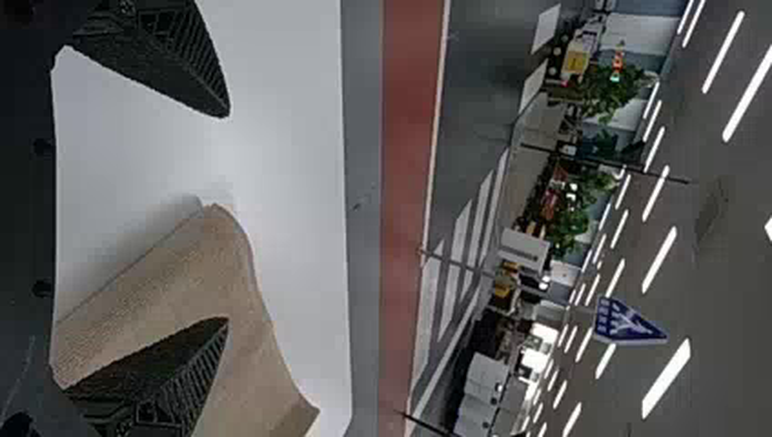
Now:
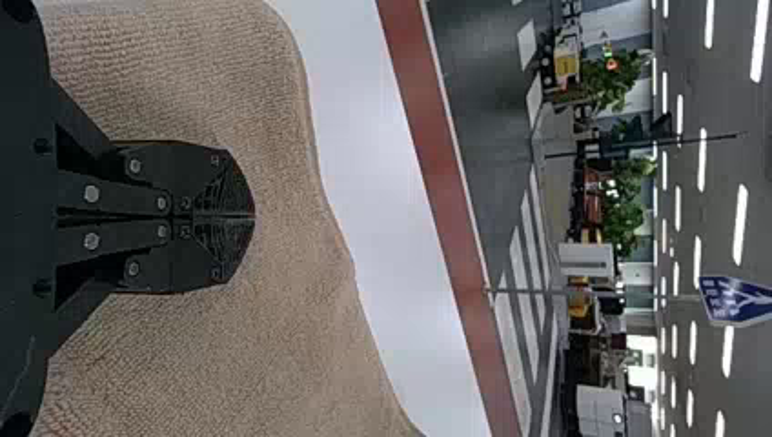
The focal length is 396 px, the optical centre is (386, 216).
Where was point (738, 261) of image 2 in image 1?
[644, 290]
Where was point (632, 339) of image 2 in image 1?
[538, 327]
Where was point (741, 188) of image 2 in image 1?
[673, 229]
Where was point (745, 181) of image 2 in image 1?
[678, 224]
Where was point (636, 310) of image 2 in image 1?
[551, 304]
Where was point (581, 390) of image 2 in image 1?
[477, 357]
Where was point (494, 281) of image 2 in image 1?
[431, 245]
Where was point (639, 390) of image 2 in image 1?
[528, 370]
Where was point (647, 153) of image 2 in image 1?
[614, 171]
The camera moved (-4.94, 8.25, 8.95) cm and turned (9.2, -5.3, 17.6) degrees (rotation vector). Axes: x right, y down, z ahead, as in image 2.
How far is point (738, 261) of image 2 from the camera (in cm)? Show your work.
In image 1: (644, 290)
Lens distortion: small
With the camera's turn undone = (644, 290) rotated by (-9.2, 5.3, -17.6) degrees = (730, 268)
Parallax in x = 730 − 738 = -8 px, too small to triangulate
Depth ≈ 573.5 cm
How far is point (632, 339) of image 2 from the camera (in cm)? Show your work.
In image 1: (538, 327)
Lens distortion: small
With the camera's turn undone = (538, 327) rotated by (-9.2, 5.3, -17.6) degrees = (630, 342)
Parallax in y = 342 − 339 = 3 px, too small to triangulate
Depth ≈ 1018.5 cm
